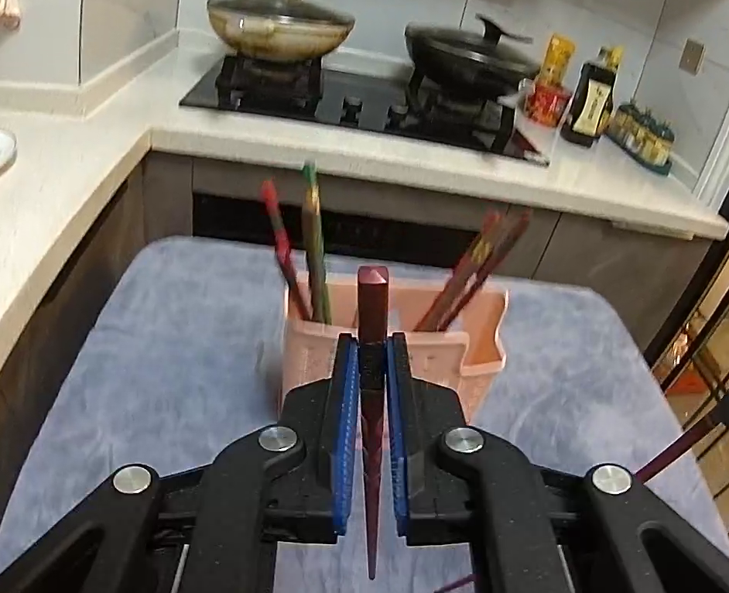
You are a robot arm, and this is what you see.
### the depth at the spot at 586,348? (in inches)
about 22.9 in

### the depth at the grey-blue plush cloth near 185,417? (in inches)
about 16.2 in

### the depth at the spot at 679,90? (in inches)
about 42.2 in

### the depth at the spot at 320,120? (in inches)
about 33.3 in

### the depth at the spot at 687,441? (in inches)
about 6.6 in

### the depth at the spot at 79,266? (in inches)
about 21.6 in

